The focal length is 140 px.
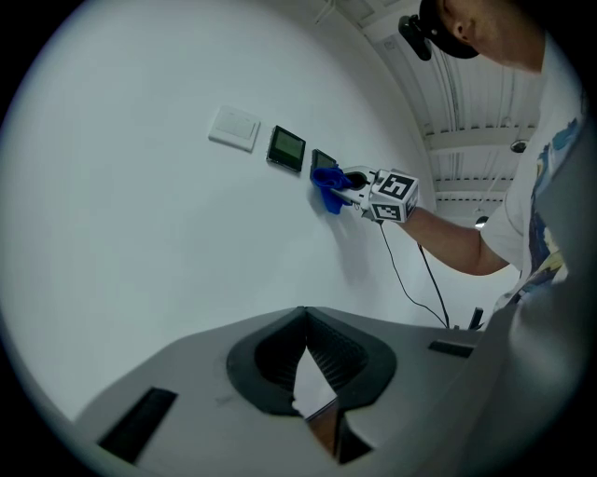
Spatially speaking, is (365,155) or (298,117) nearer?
(298,117)

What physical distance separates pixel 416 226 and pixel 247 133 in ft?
1.374

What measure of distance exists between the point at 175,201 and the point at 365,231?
1.809ft

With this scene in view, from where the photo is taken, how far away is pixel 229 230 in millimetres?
240

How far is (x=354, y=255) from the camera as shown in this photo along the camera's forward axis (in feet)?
1.530

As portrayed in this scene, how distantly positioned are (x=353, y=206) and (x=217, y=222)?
401mm

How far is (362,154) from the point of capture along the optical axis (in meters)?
0.479

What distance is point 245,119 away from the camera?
0.224 metres

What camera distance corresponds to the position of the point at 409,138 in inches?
36.63

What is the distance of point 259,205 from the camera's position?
10.68 inches

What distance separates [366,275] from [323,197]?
377mm

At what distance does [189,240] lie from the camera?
7.90 inches

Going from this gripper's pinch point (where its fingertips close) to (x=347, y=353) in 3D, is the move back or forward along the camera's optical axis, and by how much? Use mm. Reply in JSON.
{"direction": "back", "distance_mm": 50}

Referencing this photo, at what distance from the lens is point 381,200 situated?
23.0cm

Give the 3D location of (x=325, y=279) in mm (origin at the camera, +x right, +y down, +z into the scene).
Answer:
(73, 119, 390)

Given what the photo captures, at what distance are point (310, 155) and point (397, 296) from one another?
3.215 ft

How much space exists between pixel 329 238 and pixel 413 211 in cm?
22.5

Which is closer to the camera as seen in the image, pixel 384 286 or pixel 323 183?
pixel 323 183

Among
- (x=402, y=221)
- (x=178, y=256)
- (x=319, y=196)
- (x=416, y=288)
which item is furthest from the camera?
(x=416, y=288)

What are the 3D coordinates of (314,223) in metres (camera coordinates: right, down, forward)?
(0.039, -0.038, 0.358)

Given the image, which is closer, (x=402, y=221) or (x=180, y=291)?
(x=180, y=291)

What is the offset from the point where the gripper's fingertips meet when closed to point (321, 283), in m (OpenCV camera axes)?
(0.053, 0.076, 0.273)

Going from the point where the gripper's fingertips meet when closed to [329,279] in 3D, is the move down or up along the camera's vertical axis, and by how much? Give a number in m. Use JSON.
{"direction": "down", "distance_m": 0.069}

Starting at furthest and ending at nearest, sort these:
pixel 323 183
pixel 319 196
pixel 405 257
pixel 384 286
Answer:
pixel 405 257 → pixel 384 286 → pixel 319 196 → pixel 323 183

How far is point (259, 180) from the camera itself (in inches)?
10.51

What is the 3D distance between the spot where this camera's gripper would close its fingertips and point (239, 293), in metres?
0.199

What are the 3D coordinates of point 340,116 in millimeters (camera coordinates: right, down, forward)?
(148, -434, 402)
